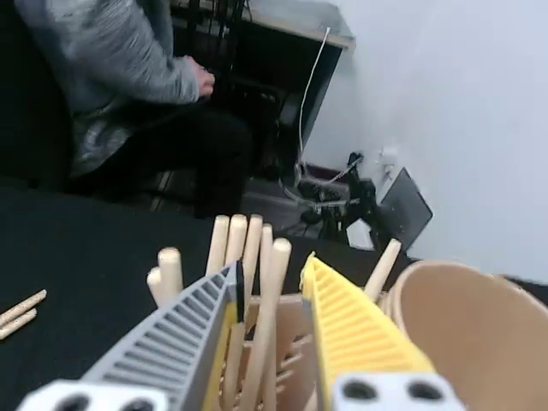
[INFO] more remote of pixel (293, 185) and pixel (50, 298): pixel (293, 185)
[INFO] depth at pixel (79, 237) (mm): 344
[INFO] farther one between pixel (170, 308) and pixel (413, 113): pixel (413, 113)
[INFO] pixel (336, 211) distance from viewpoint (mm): 1479
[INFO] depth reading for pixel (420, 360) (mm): 84
